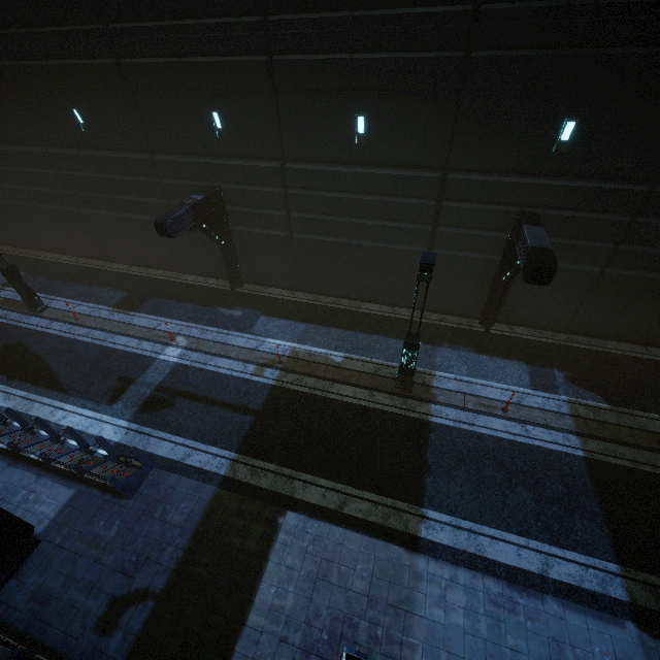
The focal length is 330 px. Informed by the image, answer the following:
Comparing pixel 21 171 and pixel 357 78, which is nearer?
pixel 357 78

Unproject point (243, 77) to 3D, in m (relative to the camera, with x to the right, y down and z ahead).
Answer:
(-2.88, -8.44, 11.05)

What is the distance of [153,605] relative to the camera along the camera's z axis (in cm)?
752

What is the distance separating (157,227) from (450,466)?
1243cm

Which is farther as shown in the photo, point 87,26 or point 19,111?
point 19,111

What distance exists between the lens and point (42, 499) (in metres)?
9.34

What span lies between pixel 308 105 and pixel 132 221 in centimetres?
1091

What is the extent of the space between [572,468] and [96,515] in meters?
13.5

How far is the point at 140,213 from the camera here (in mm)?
16172

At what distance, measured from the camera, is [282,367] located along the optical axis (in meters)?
12.8

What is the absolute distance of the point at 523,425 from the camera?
10.7m

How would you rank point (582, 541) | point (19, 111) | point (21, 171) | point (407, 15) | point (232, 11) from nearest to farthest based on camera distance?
point (582, 541), point (407, 15), point (232, 11), point (19, 111), point (21, 171)

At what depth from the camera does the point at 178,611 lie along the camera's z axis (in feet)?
24.4

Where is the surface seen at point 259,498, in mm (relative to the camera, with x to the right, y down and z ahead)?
(-1970, 4702, 9203)

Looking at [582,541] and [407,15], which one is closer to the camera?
[582,541]

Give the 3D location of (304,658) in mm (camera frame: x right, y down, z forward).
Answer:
(-522, 6788, 6820)

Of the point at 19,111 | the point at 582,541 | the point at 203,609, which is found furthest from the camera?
the point at 19,111

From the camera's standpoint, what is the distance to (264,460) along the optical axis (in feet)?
32.9

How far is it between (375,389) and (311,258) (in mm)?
6817

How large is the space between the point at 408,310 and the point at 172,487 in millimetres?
11314

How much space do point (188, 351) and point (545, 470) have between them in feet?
43.2

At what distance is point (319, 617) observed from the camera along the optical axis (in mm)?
7297

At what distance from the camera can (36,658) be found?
6.40 meters
